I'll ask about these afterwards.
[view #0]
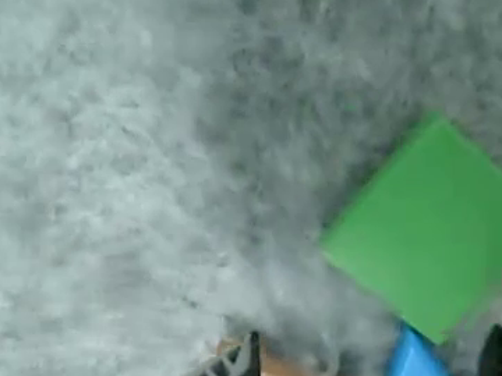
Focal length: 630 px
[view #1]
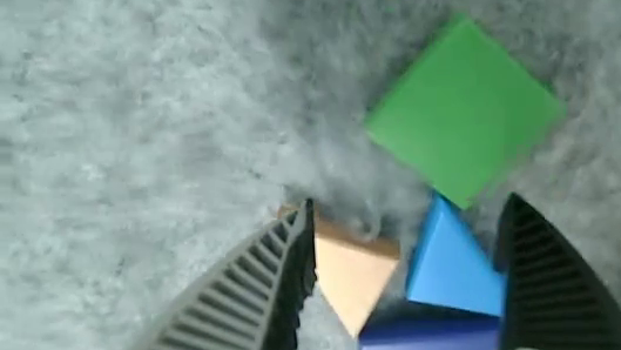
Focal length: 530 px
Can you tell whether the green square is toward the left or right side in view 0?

right

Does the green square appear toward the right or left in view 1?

right

